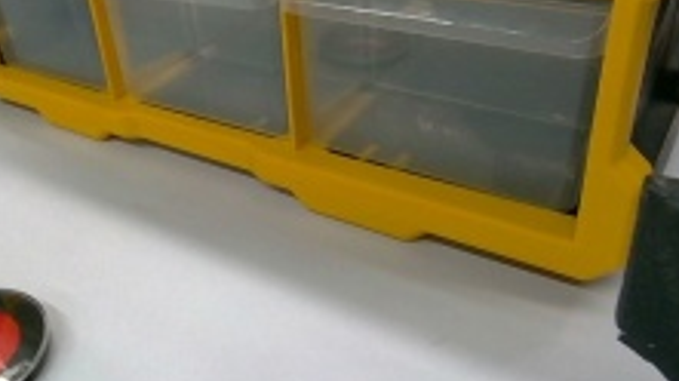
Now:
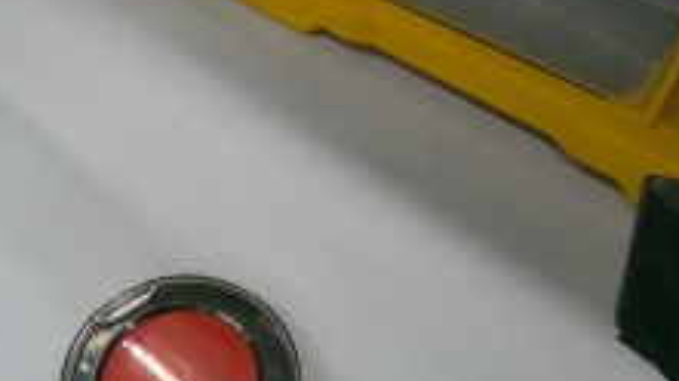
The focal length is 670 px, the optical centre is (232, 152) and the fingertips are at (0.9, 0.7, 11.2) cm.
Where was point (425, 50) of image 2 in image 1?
[170, 132]
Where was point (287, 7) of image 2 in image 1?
[84, 123]
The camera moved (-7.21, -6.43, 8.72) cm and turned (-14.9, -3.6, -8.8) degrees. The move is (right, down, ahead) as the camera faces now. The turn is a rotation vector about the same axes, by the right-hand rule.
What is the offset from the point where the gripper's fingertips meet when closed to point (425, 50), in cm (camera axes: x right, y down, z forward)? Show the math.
In image 1: (170, 132)
Lens distortion: small
With the camera's turn undone = (170, 132) rotated by (14.9, 3.6, 8.8) degrees = (228, -53)
Shift in x = 228 - 425 = -197 px
Pixels from centre = 228 - 232 = -4 px
Depth = (focal length · move right - pixels from centre · move ahead) / shift = (670 · (-7.21) - (-4) · 8.72) / (-197) = (-4830.7 - (-34.88)) / (-197) = -4795.82 / (-197) = 24.3 cm
Right of the camera = (x - centre x) · depth / focal length = (425 - 232) · 24.3 / 670 = 7.0 cm
Down from the camera = (y - centre y) · depth / focal length = (50 - 152) · 24.3 / 670 = -3.7 cm
From the fingertips = (right, down, depth) - fingertips = (7.0, -3.7, 24.3) - (0.9, 0.7, 11.2) = (6.1, -4.4, 13.1) cm
Between the fingers? no
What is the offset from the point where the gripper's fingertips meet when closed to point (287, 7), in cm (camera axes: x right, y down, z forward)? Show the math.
In image 1: (84, 123)
Lens distortion: small
With the camera's turn undone = (84, 123) rotated by (14.9, 3.6, 8.8) degrees = (141, -76)
Shift in x = 141 - 287 = -146 px
Pixels from centre = 141 - 232 = -91 px
Depth = (focal length · move right - pixels from centre · move ahead) / shift = (670 · (-7.21) - (-91) · 8.72) / (-146) = (-4830.7 - (-793.52)) / (-146) = -4037.18 / (-146) = 27.7 cm
Right of the camera = (x - centre x) · depth / focal length = (287 - 232) · 27.7 / 670 = 2.3 cm
Down from the camera = (y - centre y) · depth / focal length = (7 - 152) · 27.7 / 670 = -6.0 cm
From the fingertips = (right, down, depth) - fingertips = (2.3, -6.0, 27.7) - (0.9, 0.7, 11.2) = (1.4, -6.7, 16.5) cm
Between the fingers? no
